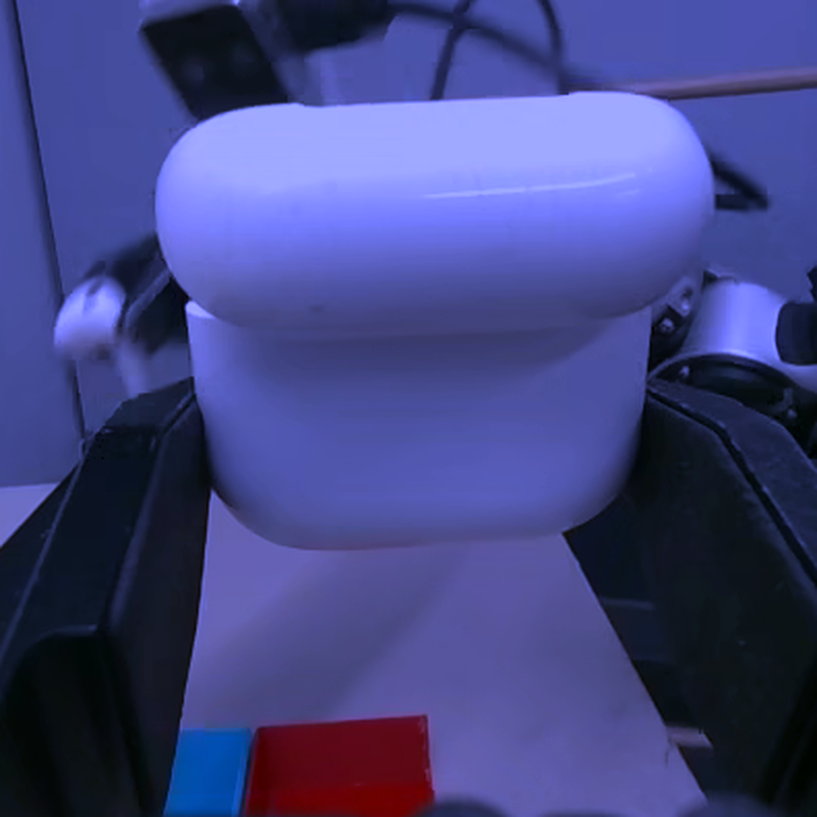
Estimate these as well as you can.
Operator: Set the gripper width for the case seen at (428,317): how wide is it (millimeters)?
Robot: Approximately 48 mm
